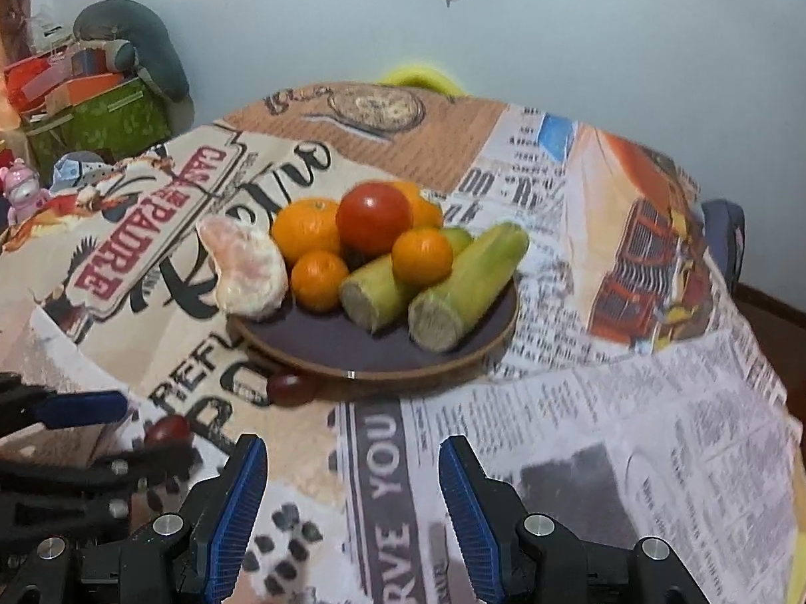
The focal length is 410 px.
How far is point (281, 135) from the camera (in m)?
0.440
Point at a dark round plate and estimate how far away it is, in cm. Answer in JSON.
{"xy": [327, 345], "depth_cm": 23.0}
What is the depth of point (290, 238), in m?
0.265
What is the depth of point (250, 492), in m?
0.099
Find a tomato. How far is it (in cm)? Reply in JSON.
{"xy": [375, 213], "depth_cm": 23.2}
